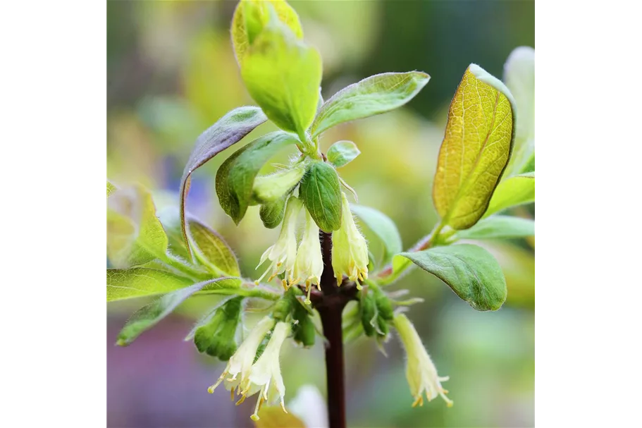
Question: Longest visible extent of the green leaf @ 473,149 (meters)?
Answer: 0.03 meters

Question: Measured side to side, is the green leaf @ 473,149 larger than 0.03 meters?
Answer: no

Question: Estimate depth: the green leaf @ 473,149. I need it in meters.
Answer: 0.16 meters

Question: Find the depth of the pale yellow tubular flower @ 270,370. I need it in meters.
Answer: 0.15 meters

